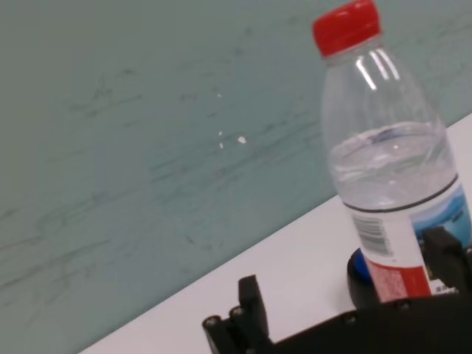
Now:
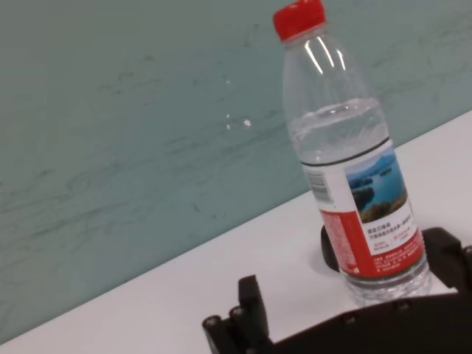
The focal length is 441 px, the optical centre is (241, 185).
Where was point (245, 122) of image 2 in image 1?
[239, 138]
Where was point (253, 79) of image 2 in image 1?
[247, 91]
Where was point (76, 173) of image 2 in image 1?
[48, 210]
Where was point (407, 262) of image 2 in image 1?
out of view
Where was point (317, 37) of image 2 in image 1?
[370, 52]
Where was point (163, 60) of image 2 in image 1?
[145, 73]
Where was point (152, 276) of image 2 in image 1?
[144, 323]
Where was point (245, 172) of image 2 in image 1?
[242, 194]
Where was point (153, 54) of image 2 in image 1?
[133, 66]
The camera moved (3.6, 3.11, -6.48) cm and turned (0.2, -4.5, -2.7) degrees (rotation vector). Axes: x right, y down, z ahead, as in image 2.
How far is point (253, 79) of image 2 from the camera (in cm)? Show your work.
Match in image 1: (247, 91)
Lens distortion: small
With the camera's turn undone = (247, 91) rotated by (-0.2, 4.5, 2.7) degrees = (286, 93)
Shift in x = 286 - 253 = 33 px
Pixels from centre = 286 - 241 = 45 px
Depth = (focal length · move right - pixels from centre · move ahead) / shift = (441 · 3.6 - 45 · (-6.48)) / 33 = (1587.6 - (-291.6)) / 33 = 1879.2 / 33 = 56.9 cm
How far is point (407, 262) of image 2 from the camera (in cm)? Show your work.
Match in image 1: out of view, so can't triangulate
Estimated depth ≈ 30.3 cm
